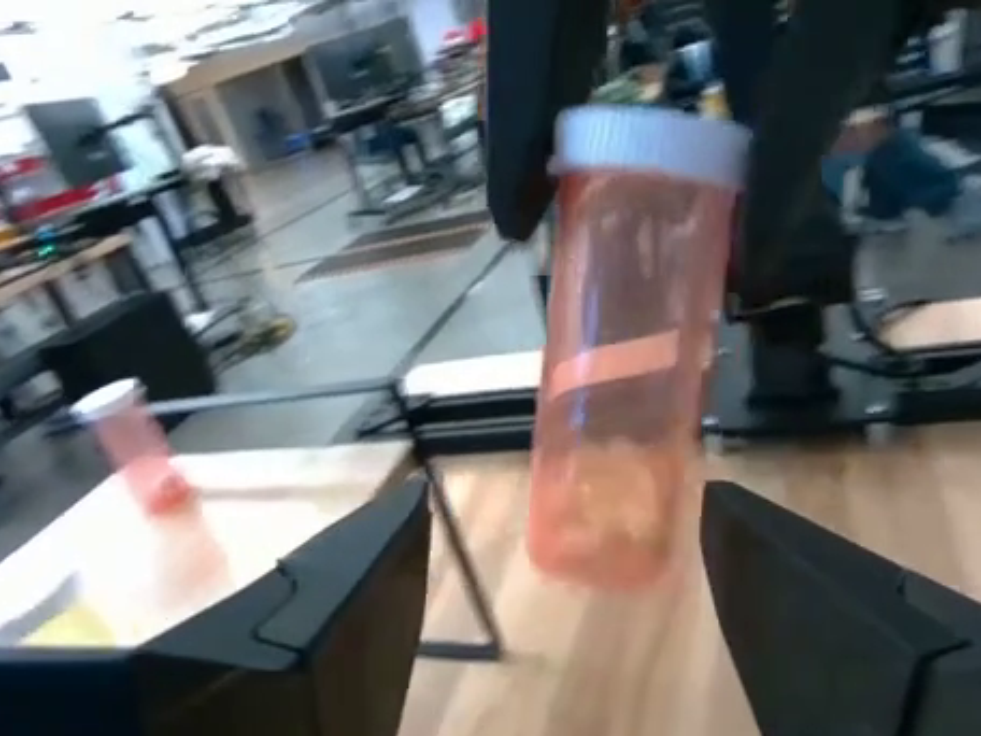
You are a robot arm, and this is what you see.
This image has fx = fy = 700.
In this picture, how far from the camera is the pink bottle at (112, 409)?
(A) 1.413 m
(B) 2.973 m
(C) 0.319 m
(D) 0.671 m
(C) 0.319 m
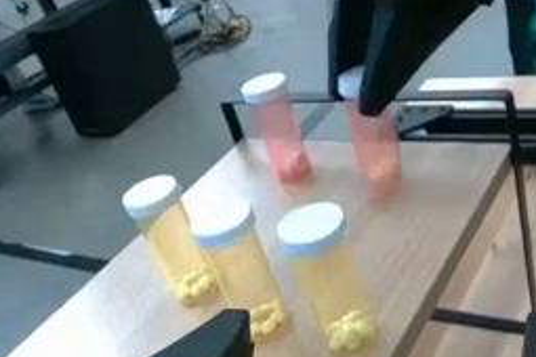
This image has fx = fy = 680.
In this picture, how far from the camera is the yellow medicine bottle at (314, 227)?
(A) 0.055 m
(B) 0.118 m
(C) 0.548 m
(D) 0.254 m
(D) 0.254 m
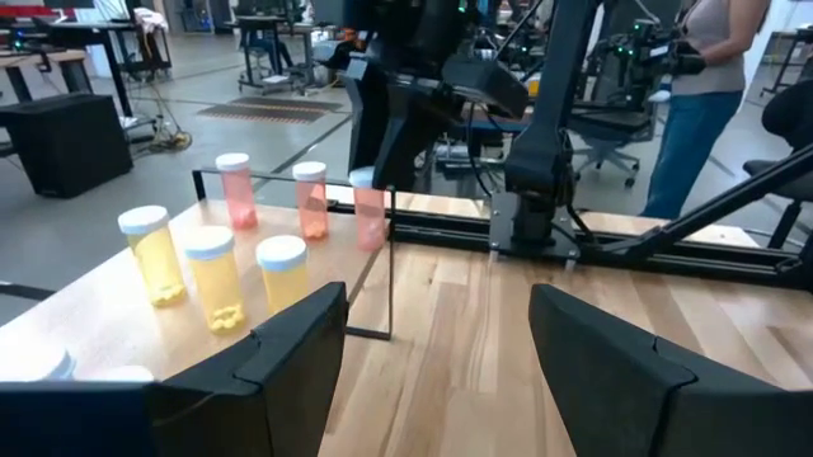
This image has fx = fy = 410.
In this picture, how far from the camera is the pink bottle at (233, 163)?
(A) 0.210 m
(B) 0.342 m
(B) 0.342 m
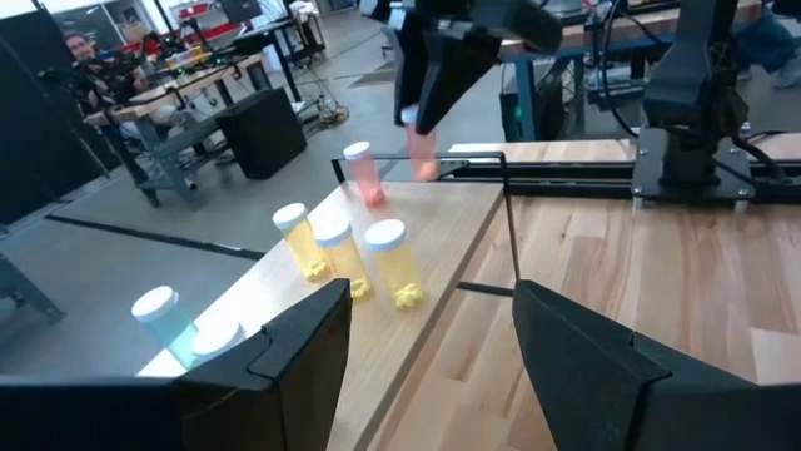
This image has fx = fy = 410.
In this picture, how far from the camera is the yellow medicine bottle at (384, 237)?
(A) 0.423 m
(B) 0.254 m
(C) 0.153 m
(B) 0.254 m
